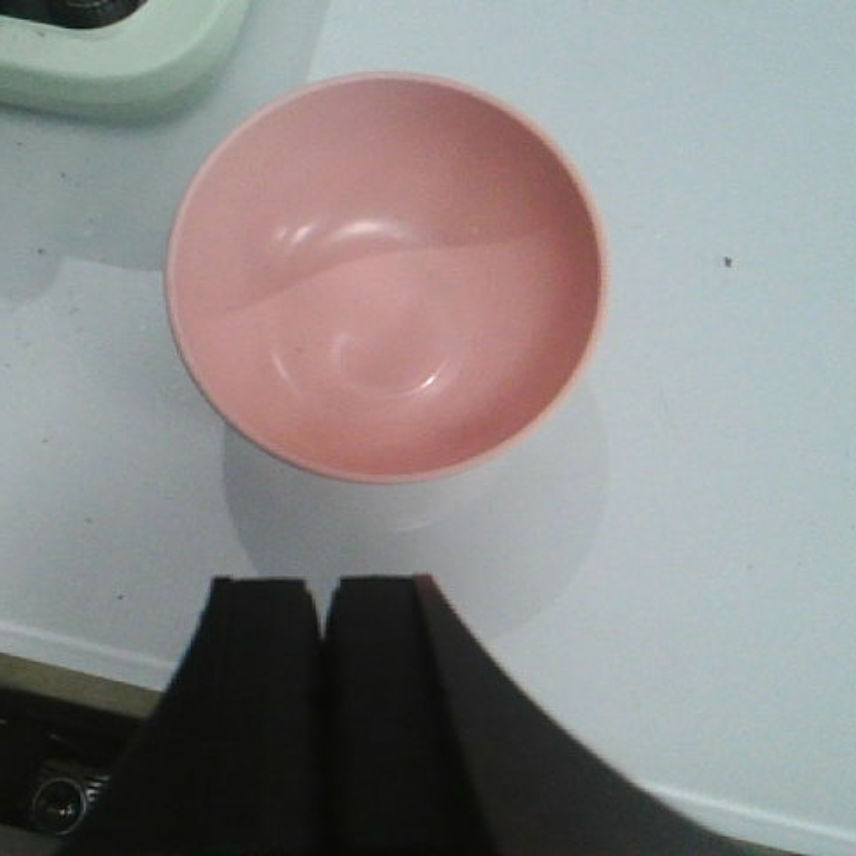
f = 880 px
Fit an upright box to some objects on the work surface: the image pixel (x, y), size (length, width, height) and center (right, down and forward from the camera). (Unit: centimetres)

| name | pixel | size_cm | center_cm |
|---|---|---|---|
| pink bowl | [377, 277] | [13.2, 12.8, 5.6] | [-1.6, -4.4, 29.8] |

